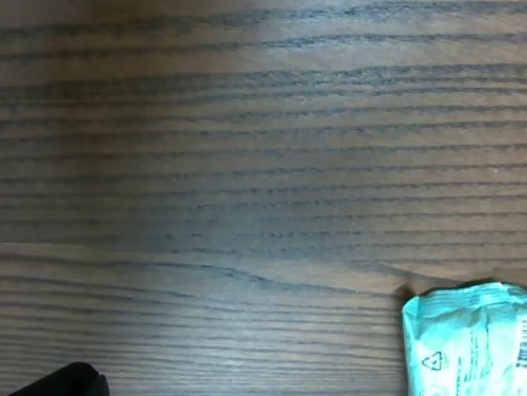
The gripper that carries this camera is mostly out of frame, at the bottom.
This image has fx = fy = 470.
- fingertip plane to the teal packet at (484, 330): 0.09 metres
- the teal packet at (484, 330) left/right of gripper: Right
